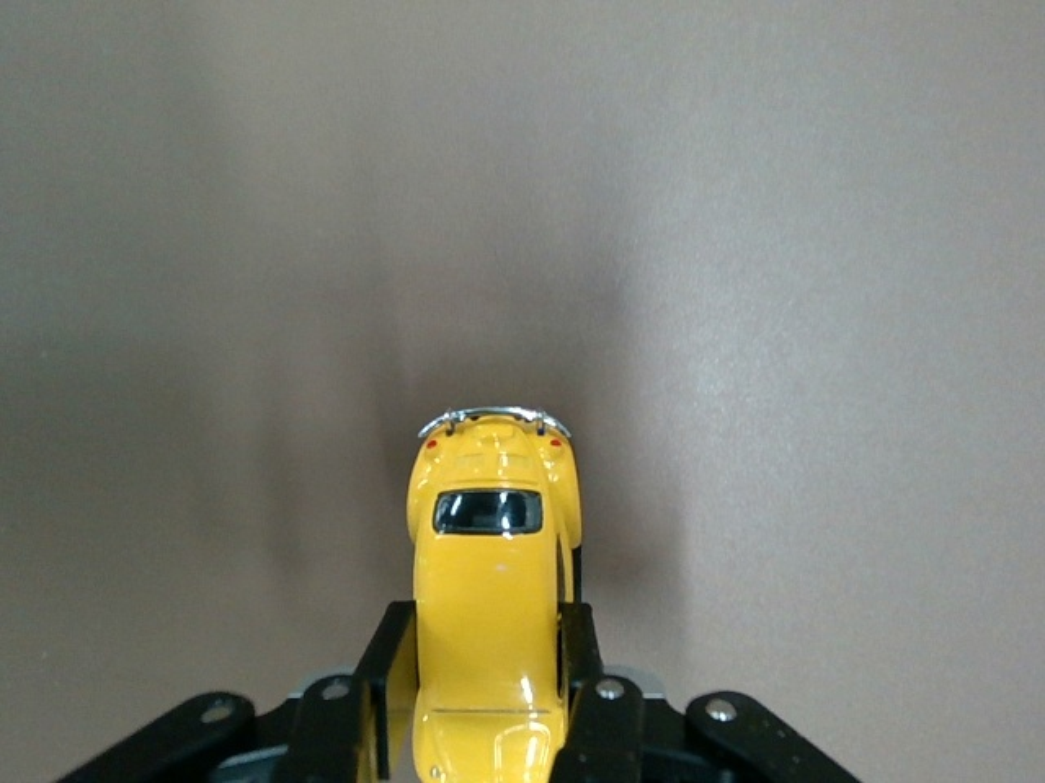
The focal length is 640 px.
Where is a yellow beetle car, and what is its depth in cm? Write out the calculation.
Position in the image: (495, 496)
Edges: (415, 594), (573, 594)
Apparent size = 573 − 415 = 158 px
Physical size ≈ 3.9 cm
Distance from the camera = focal length × physical size ÷ apparent size = 640 × 3.9 ÷ 158 = 15.8 cm
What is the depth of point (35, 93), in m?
0.181
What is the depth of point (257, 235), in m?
0.179
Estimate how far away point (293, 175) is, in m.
0.177
